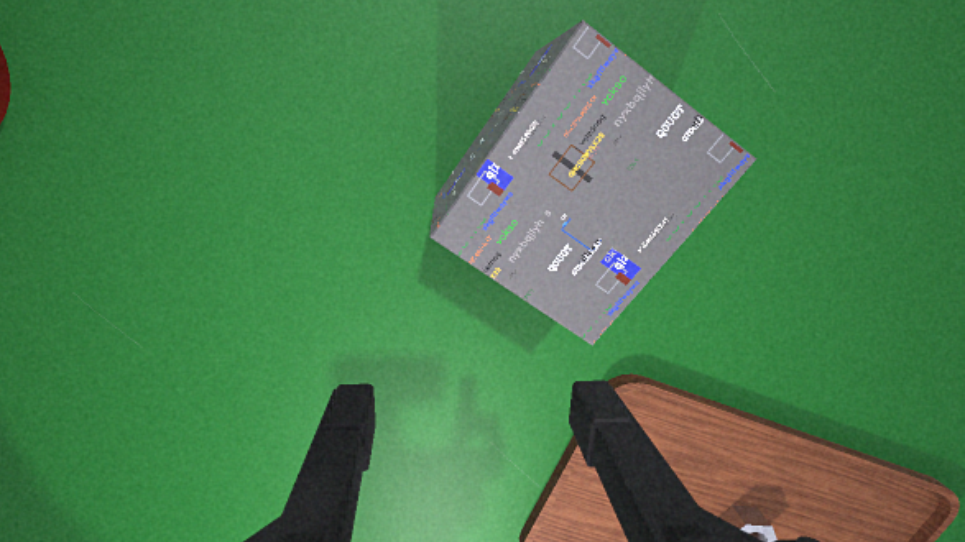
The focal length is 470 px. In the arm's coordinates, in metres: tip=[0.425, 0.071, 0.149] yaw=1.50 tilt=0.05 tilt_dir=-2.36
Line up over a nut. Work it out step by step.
Nut: pixel (750, 523)
Going straight down, the gripper lands at: (457, 224)
Gap right in the picture: about 0.205 m
Gap up in the picture: about -0.207 m
Picture right, in the arm's axes = (cos(yaw), sin(yaw)) = (cos(1.50), sin(1.50)) = (0.071, 0.997)
Picture up, in the arm's axes = (-sin(yaw), cos(yaw)) = (-0.997, 0.071)
Move = gap right * picture right + gap up * picture up = 0.205 * (0.071, 0.997) + (-0.207) * (-0.997, 0.071) = (0.221, 0.190) m
New position = tip + move = (0.425, 0.071) + (0.221, 0.190) = (0.646, 0.261) m
Distance to move = sqrt(0.221^2 + 0.190^2) = 0.291 m
Lined up to begin with (within 0.02 m)? 0.291 >= 0.02, so no
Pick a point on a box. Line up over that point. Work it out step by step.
Box: pixel (584, 183)
Going straight down, the gripper lands at: (457, 224)
Gap right in the picture: about 0.047 m
Gap up in the picture: about 0.038 m
Picture right, in the arm's axes = (cos(yaw), sin(yaw)) = (cos(1.50), sin(1.50)) = (0.071, 0.997)
Picture up, in the arm's axes = (-sin(yaw), cos(yaw)) = (-0.997, 0.071)
Move = gap right * picture right + gap up * picture up = 0.047 * (0.071, 0.997) + 0.038 * (-0.997, 0.071) = (-0.035, 0.050) m
New position = tip + move = (0.425, 0.071) + (-0.035, 0.050) = (0.390, 0.121) m
Distance to move = sqrt((-0.035)^2 + 0.050^2) = 0.061 m
Lined up to begin with (within 0.02 m)? 0.061 >= 0.02, so no
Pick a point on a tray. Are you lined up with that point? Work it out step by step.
Tray: pixel (738, 470)
Going straight down, the gripper lands at: (457, 224)
Gap right in the picture: about 0.201 m
Gap up in the picture: about -0.177 m
Picture right, in the arm's axes = (cos(yaw), sin(yaw)) = (cos(1.50), sin(1.50)) = (0.071, 0.997)
Picture up, in the arm's axes = (-sin(yaw), cos(yaw)) = (-0.997, 0.071)
Move = gap right * picture right + gap up * picture up = 0.201 * (0.071, 0.997) + (-0.177) * (-0.997, 0.071) = (0.191, 0.188) m
New position = tip + move = (0.425, 0.071) + (0.191, 0.188) = (0.616, 0.259) m
Distance to move = sqrt(0.191^2 + 0.188^2) = 0.268 m
Lined up (within 0.02 m)? 0.268 >= 0.02, so no
